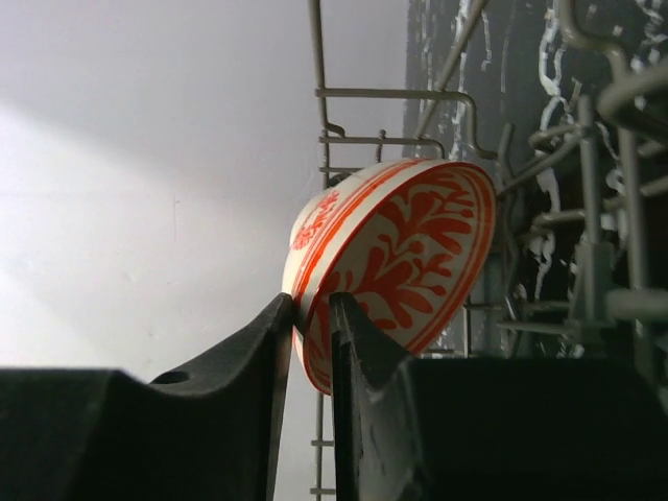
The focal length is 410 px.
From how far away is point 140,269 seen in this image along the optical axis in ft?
2.084

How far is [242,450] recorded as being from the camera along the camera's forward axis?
0.217 feet

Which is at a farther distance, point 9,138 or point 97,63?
point 9,138

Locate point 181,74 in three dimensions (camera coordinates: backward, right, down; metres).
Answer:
(-0.524, -0.198, -0.231)

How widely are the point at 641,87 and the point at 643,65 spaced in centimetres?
2.1

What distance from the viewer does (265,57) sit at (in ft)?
1.694

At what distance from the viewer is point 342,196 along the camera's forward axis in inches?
5.89

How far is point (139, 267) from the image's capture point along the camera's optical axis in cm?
63.4

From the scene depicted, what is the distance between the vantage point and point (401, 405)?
39mm

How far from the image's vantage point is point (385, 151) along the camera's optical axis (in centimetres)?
55.5

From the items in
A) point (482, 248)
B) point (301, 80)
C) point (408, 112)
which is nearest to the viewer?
point (482, 248)

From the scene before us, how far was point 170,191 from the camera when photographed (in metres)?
0.585

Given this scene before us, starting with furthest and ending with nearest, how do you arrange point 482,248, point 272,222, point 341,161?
point 272,222 → point 341,161 → point 482,248

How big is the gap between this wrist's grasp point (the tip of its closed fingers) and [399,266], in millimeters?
58

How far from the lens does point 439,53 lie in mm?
338

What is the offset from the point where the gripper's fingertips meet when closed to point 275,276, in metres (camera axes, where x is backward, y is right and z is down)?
(-0.487, -0.084, 0.017)

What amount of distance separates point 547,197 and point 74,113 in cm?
60.1

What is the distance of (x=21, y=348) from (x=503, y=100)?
2.719 ft

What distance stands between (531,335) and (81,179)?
61.9cm

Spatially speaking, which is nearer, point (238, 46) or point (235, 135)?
point (238, 46)

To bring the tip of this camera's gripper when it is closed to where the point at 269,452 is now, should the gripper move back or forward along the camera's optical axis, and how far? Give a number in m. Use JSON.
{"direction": "back", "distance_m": 0.052}

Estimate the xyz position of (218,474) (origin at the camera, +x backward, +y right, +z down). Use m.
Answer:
(-0.061, -0.017, 0.033)

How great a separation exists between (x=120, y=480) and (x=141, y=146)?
1.985 ft

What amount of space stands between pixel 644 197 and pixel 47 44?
650 millimetres

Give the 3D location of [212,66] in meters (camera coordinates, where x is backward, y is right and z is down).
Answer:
(-0.520, -0.156, -0.240)

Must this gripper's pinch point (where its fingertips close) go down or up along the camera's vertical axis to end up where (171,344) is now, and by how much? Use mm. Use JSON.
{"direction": "down", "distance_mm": 136}
